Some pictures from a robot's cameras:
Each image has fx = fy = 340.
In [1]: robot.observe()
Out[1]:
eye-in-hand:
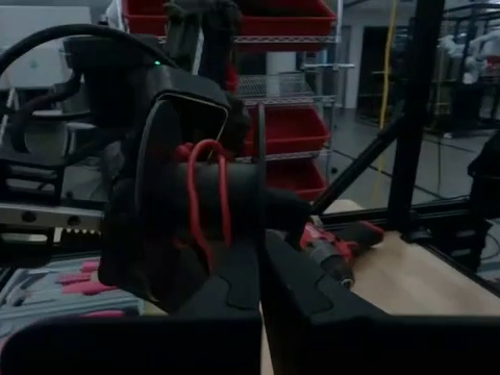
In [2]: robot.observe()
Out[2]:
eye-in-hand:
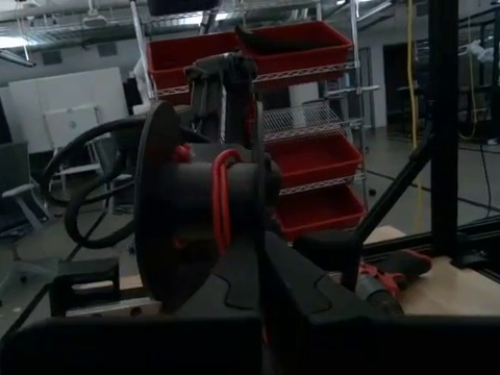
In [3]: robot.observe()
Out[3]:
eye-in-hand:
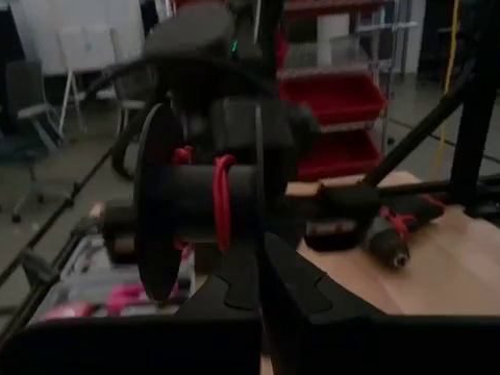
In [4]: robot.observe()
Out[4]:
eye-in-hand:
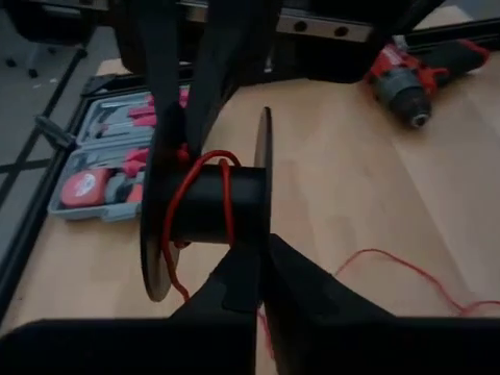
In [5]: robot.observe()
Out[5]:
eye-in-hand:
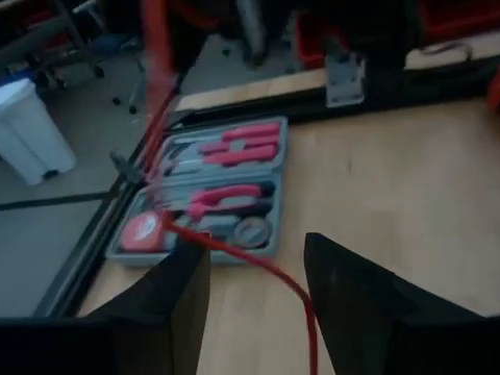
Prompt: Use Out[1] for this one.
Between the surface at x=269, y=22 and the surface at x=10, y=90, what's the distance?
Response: approx 3.94 m

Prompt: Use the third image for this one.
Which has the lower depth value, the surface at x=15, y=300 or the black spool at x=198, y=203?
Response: The black spool at x=198, y=203 is closest.

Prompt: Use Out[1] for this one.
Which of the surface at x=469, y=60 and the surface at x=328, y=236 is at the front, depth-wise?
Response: That would be the surface at x=328, y=236.

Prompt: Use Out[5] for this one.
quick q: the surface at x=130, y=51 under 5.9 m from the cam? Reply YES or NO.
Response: YES

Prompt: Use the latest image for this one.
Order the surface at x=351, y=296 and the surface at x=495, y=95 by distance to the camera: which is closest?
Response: That's the surface at x=351, y=296.

